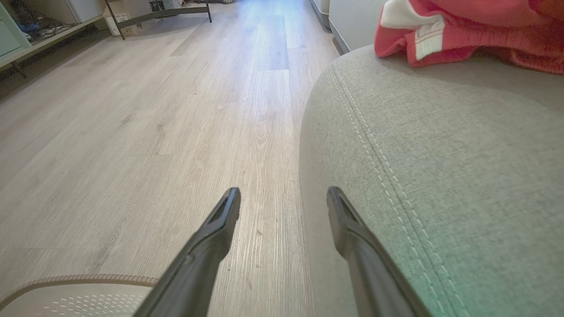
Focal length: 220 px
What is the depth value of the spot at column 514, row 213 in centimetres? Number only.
11.4
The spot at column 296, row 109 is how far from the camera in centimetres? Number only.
86.0
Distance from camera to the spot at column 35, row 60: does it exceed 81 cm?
yes
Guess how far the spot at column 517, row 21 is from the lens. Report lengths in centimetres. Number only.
14.2
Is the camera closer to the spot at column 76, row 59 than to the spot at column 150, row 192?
no
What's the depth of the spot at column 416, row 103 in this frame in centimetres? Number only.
19.3
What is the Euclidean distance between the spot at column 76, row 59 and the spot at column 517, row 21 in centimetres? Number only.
219.3
